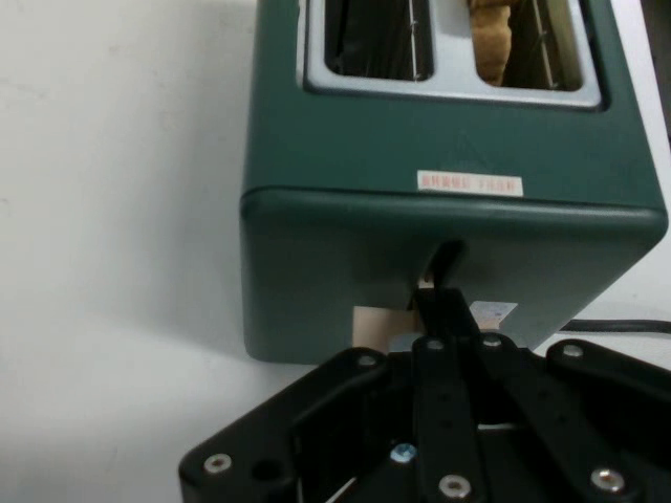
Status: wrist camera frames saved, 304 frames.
<question>Taking the spot at (288,405) as the reference, how far behind it is the spot at (226,124) in depth?</question>
<answer>Around 10.6 in.</answer>
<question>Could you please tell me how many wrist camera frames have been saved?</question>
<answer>The status message says 304 frames have been saved.</answer>
<question>From where this photo was taken, how far away is the spot at (554,212)?</question>
<answer>Around 7.5 in.</answer>
<question>Of the spot at (49,66) and the spot at (374,235), which is a longer way from the camera?</question>
<answer>The spot at (49,66).</answer>
<question>For this image, determine the depth of the spot at (174,162).</question>
<answer>Around 15.0 in.</answer>
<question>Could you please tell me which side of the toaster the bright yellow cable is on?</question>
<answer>The cable is black, on the right</answer>
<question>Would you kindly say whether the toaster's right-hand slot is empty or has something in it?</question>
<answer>The right-hand slot has something brown in it.</answer>
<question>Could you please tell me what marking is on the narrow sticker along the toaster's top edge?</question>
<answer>Red printed characters</answer>
